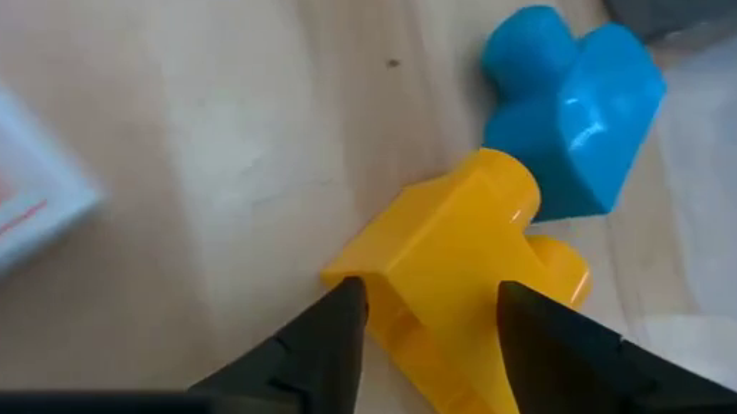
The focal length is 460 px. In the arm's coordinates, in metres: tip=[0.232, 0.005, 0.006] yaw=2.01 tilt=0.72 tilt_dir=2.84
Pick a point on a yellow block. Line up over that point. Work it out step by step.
Yellow block: pixel (434, 255)
Going straight down, the gripper lands at: (433, 298)
Error right in the image ≈ -0.004 m
Error up in the image ≈ 0.010 m
Image right, in the arm's axes = (cos(yaw), sin(yaw)) = (cos(2.01), sin(2.01)) = (-0.425, 0.905)
Image up, in the arm's axes = (-sin(yaw), cos(yaw)) = (-0.905, -0.425)
Move = error right * image right + error up * image up = -0.004 * (-0.425, 0.905) + 0.010 * (-0.905, -0.425) = (-0.007, -0.008) m
Goal = tip + move = (0.232, 0.005) + (-0.007, -0.008) = (0.225, -0.003) m
Length of the move = sqrt((-0.007)^2 + (-0.008)^2) = 0.011 m
Lined up to begin with (within 0.02 m)? 0.011 < 0.02, so yes
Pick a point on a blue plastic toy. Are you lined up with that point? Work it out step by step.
Blue plastic toy: pixel (582, 87)
Going straight down, the gripper lands at: (433, 298)
Error right in the image ≈ 0.050 m
Error up in the image ≈ 0.062 m
Image right, in the arm's axes = (cos(yaw), sin(yaw)) = (cos(2.01), sin(2.01)) = (-0.425, 0.905)
Image up, in the arm's axes = (-sin(yaw), cos(yaw)) = (-0.905, -0.425)
Move = error right * image right + error up * image up = 0.050 * (-0.425, 0.905) + 0.062 * (-0.905, -0.425) = (-0.077, 0.019) m
Goal = tip + move = (0.232, 0.005) + (-0.077, 0.019) = (0.155, 0.024) m
Length of the move = sqrt((-0.077)^2 + 0.019^2) = 0.079 m
Lined up (within 0.02 m)? 0.079 >= 0.02, so no
